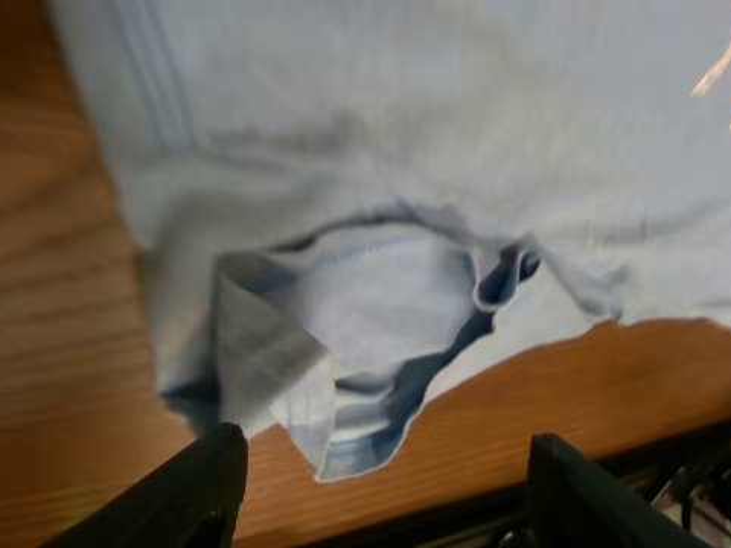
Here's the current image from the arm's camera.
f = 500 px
Who's closer to the camera, the point at [32, 398] or the point at [431, 405]? Tell me briefly.
Answer:
That would be the point at [32, 398].
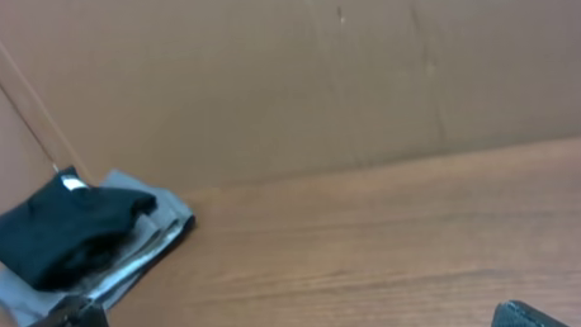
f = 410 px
Who's closer to the camera, the point at [325, 325] or the point at [122, 195]? Tell me briefly.
Answer:
That would be the point at [325, 325].
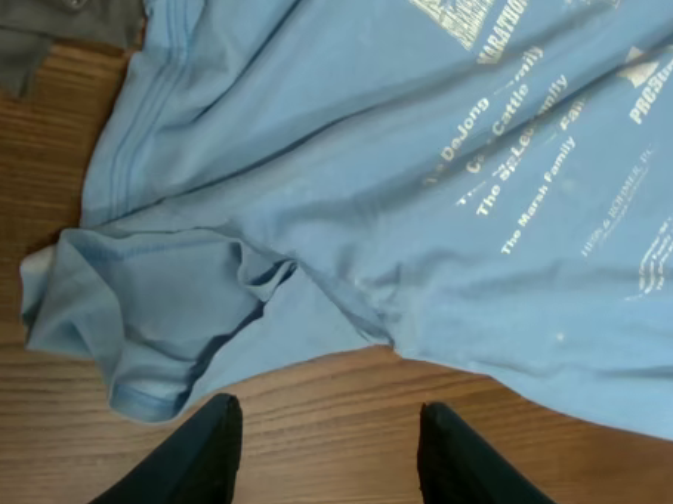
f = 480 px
Who's closer to the camera, the point at [129, 268] or the point at [277, 407]? Tell me briefly.
Answer:
That would be the point at [129, 268].
